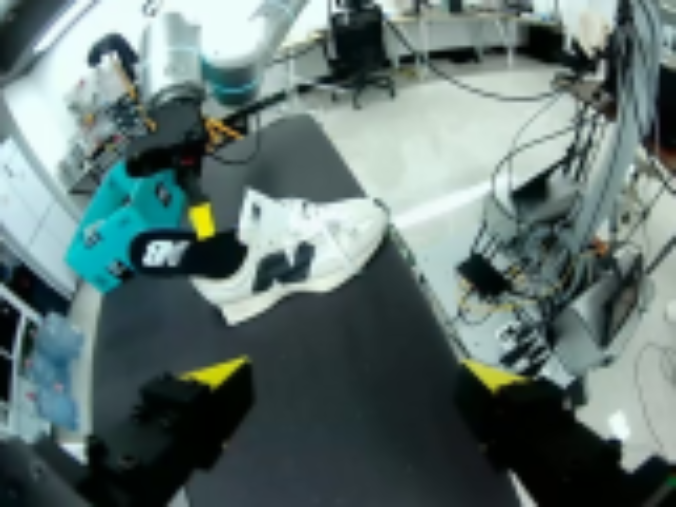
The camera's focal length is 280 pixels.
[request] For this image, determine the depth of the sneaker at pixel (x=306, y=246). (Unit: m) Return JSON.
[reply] {"result_m": 0.361}
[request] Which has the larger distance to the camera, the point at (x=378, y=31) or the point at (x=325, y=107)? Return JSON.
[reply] {"result": "point at (x=325, y=107)"}
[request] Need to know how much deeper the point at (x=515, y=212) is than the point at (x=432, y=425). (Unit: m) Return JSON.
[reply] {"result_m": 0.619}
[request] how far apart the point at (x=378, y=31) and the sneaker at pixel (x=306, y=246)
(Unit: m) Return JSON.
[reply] {"result_m": 2.498}
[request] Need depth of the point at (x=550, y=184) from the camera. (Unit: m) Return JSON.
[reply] {"result_m": 0.902}
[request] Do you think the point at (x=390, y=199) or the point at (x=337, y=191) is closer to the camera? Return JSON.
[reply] {"result": "point at (x=337, y=191)"}
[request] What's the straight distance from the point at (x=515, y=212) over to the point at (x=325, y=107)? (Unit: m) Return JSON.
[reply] {"result_m": 2.289}
